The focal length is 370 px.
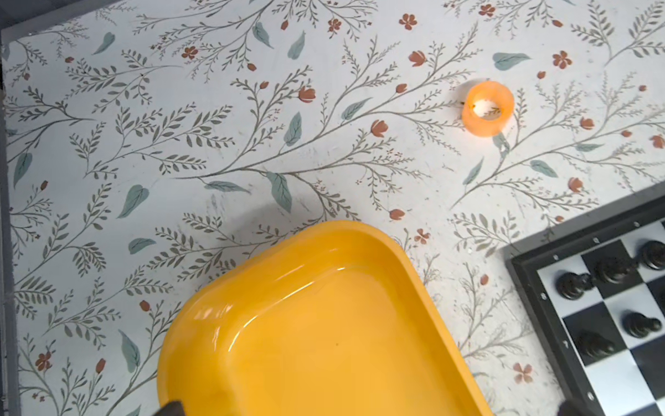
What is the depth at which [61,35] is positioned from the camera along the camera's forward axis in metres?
0.41

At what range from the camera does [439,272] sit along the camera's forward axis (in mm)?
279

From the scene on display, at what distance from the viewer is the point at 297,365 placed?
27.6 centimetres

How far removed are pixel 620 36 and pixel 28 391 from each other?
0.56 metres

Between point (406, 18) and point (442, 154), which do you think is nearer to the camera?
point (442, 154)

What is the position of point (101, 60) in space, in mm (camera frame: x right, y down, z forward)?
(-225, -137, 394)

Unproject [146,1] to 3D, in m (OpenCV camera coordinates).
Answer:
(-0.188, -0.199, 0.406)

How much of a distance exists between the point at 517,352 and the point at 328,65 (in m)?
0.28

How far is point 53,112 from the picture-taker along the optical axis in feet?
1.26

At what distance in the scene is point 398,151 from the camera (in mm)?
313

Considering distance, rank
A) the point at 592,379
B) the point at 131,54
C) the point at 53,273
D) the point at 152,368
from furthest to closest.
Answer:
1. the point at 131,54
2. the point at 53,273
3. the point at 152,368
4. the point at 592,379

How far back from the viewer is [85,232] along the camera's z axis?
34.2 centimetres

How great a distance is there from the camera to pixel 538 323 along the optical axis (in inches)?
9.60

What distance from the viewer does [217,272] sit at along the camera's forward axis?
311mm

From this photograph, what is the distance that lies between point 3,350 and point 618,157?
1.743 feet

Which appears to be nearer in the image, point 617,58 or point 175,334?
point 175,334

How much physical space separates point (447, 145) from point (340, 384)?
7.64 inches

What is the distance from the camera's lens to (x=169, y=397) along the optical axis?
22.6 cm

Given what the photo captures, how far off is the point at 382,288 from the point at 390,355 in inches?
1.77

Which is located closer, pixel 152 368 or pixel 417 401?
pixel 417 401

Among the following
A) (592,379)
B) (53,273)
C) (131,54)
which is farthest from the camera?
(131,54)

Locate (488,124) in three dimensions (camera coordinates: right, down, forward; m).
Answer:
(0.128, -0.063, 0.291)

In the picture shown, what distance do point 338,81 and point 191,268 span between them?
19.7 cm
